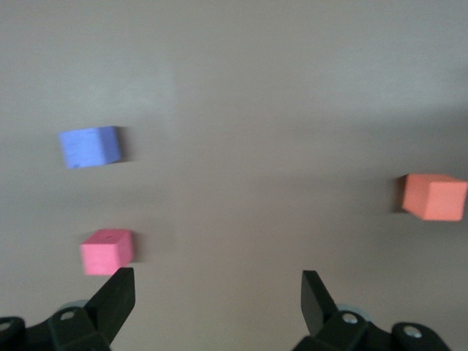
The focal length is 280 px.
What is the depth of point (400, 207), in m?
0.508
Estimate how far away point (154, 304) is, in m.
0.573
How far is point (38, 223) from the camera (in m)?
0.536
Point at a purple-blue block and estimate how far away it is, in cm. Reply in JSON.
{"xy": [89, 145], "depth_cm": 43.5}
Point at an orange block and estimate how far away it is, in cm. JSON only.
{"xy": [433, 197], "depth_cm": 43.9}
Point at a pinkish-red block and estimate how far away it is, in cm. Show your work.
Position in the image: (108, 251)
Opposite edges: (80, 252), (134, 252)
Size in the image = 134 − 80 = 54 px
Actual size ≈ 9.1 cm
Distance from the camera = focal length × actual size / size in the image = 280 × 9.1 / 54 = 47.2 cm
